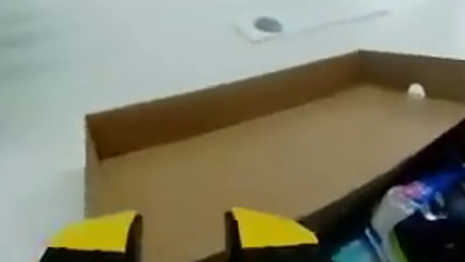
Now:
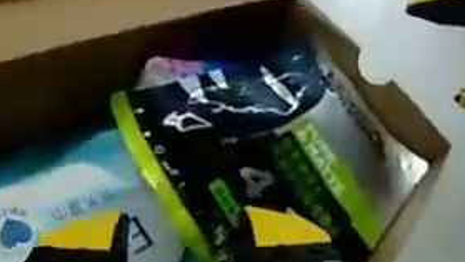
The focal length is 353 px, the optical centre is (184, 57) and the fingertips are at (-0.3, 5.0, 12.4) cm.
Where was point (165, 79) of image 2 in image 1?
[403, 204]
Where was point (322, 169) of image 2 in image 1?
out of view
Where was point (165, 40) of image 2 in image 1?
[398, 172]
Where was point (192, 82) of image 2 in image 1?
[425, 207]
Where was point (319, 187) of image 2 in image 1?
out of view
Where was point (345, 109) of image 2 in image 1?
out of view
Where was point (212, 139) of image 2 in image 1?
[438, 246]
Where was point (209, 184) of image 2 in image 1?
out of view
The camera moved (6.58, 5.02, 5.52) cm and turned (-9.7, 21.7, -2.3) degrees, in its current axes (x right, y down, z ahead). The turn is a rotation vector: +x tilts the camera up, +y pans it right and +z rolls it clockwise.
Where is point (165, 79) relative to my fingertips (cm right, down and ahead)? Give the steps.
In image 1: (403, 204)
Lens distortion: too large to triangulate
Depth by eye ~ 17.1 cm
Right of the camera = (x - centre x) * depth / focal length = (165 - 184) * 17.1 / 353 = -0.9 cm
Down from the camera = (y - centre y) * depth / focal length = (79 - 57) * 17.1 / 353 = 1.1 cm
From the fingertips = (right, down, depth) - fingertips = (-0.9, 1.1, 17.1) - (-0.3, 5.0, 12.4) = (-0.6, -3.9, 4.7) cm
Would closing now pinch that exact spot? no
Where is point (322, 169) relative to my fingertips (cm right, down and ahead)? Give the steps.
In image 1: out of view, so can't triangulate
Depth by eye ~ 15.3 cm
Right of the camera ~ 6.6 cm
Down from the camera ~ 5.3 cm
From the fingertips = (right, down, depth) - fingertips = (6.6, 5.3, 15.3) - (-0.3, 5.0, 12.4) = (6.9, 0.3, 2.9) cm
Would closing now pinch that exact spot? no
